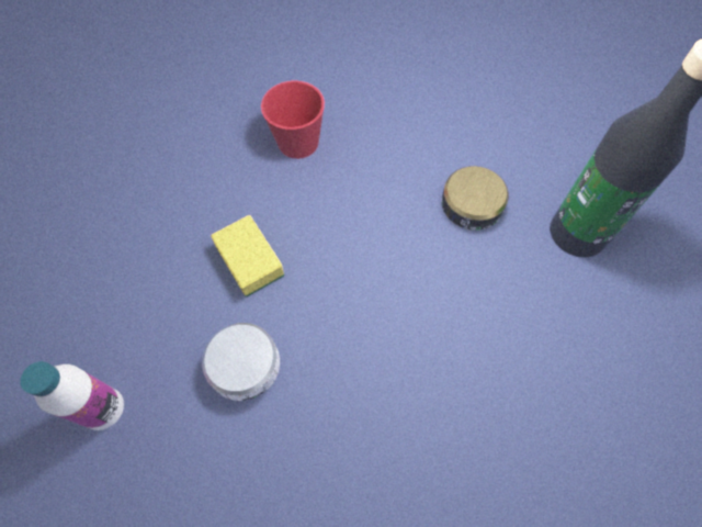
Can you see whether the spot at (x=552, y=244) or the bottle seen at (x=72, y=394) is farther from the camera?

spot at (x=552, y=244)

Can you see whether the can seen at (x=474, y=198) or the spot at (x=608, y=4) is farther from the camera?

spot at (x=608, y=4)

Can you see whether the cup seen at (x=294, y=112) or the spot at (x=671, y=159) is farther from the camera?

cup seen at (x=294, y=112)

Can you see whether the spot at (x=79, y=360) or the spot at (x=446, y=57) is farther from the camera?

spot at (x=446, y=57)

